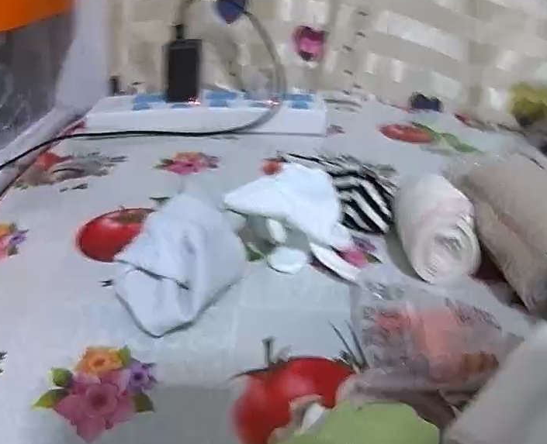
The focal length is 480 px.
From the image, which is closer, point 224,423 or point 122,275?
point 224,423

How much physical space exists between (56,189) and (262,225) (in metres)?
0.212

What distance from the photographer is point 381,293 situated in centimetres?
25.0

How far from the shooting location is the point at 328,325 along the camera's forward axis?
0.804ft

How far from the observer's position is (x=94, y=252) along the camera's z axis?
0.298 meters

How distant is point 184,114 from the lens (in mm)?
486

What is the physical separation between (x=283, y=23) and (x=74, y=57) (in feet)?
0.932

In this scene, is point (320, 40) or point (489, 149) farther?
point (320, 40)

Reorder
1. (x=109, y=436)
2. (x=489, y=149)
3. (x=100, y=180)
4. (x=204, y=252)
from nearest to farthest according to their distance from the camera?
1. (x=109, y=436)
2. (x=204, y=252)
3. (x=100, y=180)
4. (x=489, y=149)

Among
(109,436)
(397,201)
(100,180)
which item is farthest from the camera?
(100,180)

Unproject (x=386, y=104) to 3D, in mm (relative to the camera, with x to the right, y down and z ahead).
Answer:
(148, -166, 630)

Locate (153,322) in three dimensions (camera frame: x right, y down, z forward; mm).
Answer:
(-59, 46, 223)

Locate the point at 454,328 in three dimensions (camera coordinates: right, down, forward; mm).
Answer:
(91, 51, 224)

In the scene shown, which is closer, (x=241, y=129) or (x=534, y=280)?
(x=534, y=280)

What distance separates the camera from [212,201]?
0.858 feet

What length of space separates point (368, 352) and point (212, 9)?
47.9 cm

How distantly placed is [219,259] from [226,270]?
0.010 m

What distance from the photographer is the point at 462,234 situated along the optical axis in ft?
0.880

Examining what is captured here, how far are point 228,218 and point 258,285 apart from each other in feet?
0.139

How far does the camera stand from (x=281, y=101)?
511 millimetres

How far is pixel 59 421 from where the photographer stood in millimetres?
185

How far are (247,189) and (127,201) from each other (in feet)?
0.420

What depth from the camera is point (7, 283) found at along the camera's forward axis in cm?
27.1
